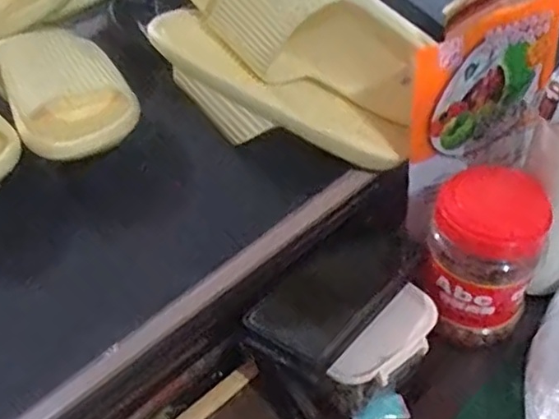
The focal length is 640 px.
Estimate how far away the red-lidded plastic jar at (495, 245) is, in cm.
53.4
